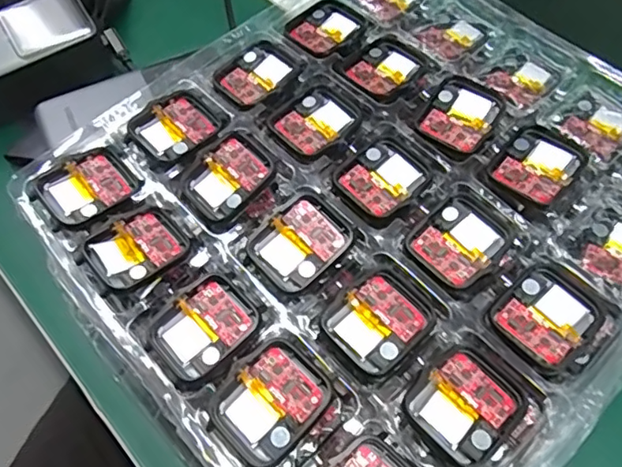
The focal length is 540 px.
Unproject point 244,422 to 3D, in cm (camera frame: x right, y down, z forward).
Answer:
(-2.6, 7.4, 21.2)

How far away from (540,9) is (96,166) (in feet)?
3.93

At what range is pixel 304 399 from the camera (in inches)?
8.38

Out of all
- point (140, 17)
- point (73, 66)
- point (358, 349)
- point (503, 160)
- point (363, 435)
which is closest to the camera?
point (363, 435)

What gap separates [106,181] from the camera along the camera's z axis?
0.910 feet

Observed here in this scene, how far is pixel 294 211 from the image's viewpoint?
25.5cm

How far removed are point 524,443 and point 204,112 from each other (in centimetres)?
22.6

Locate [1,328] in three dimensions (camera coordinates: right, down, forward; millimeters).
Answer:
(-622, 191, 1090)

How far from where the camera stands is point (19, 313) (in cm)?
111.0

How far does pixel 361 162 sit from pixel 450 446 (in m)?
0.14

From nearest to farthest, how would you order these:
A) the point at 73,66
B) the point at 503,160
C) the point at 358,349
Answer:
1. the point at 358,349
2. the point at 503,160
3. the point at 73,66

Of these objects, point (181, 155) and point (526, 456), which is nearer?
point (526, 456)

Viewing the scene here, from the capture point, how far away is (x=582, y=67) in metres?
0.31

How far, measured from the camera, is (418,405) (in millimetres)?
216

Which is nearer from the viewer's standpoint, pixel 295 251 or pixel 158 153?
pixel 295 251

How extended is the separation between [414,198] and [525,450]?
11.9cm

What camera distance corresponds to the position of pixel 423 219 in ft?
0.84

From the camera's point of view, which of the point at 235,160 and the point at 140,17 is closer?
the point at 235,160

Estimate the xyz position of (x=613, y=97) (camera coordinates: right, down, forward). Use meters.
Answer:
(0.168, -0.075, 0.300)

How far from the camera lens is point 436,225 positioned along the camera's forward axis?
0.26 m

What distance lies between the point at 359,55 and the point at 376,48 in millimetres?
11

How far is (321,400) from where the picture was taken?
211mm

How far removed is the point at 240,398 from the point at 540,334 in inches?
5.04
